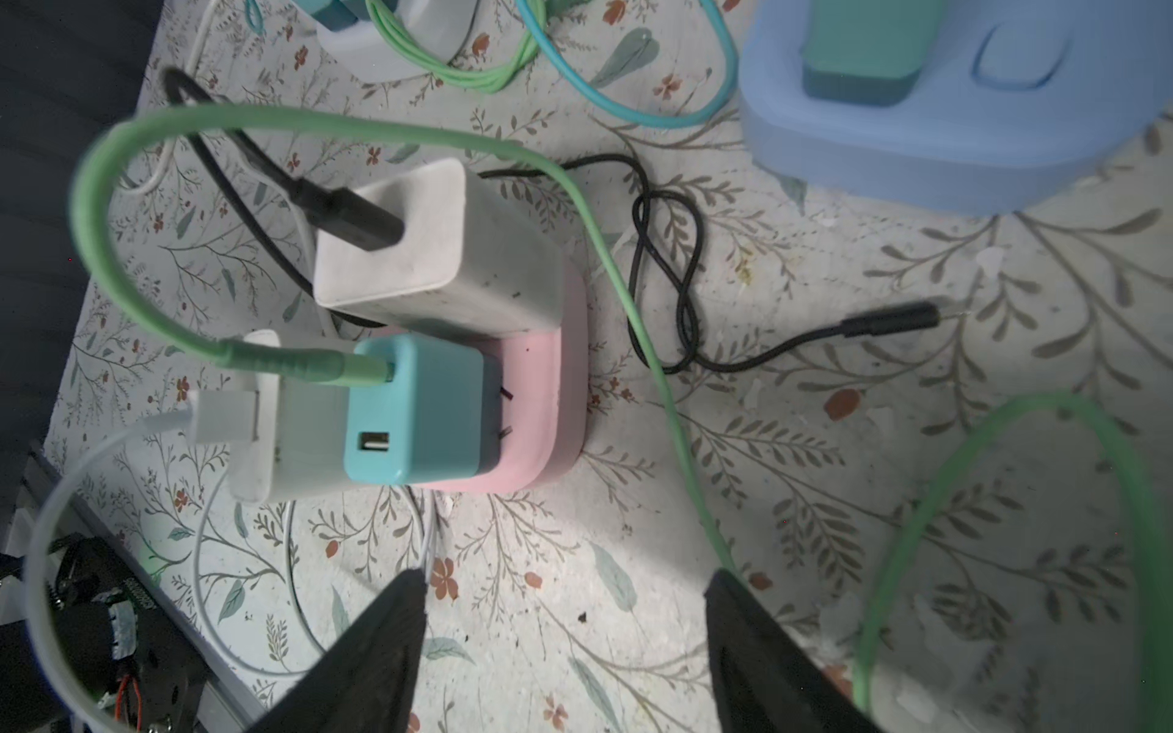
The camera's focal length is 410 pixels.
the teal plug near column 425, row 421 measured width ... 48 mm
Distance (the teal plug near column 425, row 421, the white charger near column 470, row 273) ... 43 mm
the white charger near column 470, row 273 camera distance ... 101 mm
